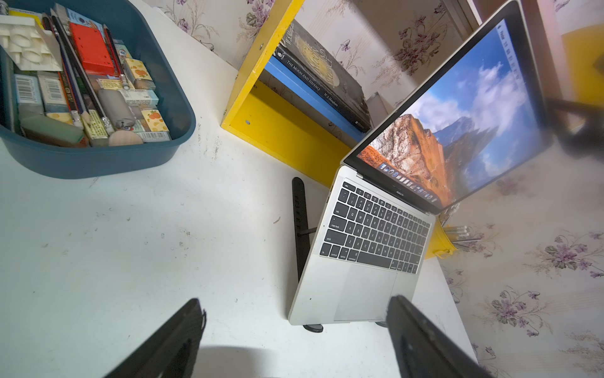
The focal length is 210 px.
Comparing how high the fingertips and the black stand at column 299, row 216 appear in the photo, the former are lower.
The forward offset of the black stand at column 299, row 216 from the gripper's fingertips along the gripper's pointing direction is 26.6 centimeters.
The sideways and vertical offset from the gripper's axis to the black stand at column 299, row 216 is 0.2 centimeters right and 13.7 centimeters down.
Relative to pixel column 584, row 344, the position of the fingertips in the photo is higher.
